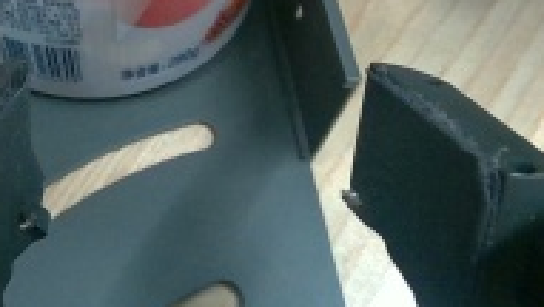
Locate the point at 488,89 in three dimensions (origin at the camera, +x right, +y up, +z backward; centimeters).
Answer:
(5.7, 1.8, -18.2)

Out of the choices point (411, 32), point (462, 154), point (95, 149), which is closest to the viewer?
point (462, 154)

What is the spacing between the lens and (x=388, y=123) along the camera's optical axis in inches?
3.71

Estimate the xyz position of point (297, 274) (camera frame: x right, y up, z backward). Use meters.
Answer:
(0.005, -0.027, -0.146)

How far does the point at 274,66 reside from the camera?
0.168 meters

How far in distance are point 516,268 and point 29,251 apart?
0.100 m

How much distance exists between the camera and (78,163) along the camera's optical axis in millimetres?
148

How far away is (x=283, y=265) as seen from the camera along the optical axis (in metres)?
0.147

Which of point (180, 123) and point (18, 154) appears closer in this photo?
point (18, 154)

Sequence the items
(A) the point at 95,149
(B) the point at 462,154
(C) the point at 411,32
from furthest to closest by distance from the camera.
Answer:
1. (C) the point at 411,32
2. (A) the point at 95,149
3. (B) the point at 462,154

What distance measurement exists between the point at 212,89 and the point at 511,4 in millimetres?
96

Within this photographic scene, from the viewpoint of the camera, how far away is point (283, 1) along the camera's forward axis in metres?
0.160

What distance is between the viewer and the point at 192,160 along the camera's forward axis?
0.503ft

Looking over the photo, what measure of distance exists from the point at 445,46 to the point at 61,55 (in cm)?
10.9

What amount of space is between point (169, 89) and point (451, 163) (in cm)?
9.3

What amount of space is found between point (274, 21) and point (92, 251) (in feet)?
0.257

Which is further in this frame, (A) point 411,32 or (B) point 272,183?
(A) point 411,32

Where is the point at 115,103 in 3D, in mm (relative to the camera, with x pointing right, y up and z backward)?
(-40, 13, -156)

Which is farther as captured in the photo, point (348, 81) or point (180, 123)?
point (180, 123)

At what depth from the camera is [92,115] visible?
15.4cm

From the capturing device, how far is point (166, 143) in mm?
154

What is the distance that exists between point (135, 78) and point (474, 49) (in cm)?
9.7

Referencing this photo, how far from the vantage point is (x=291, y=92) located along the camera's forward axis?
0.535 ft
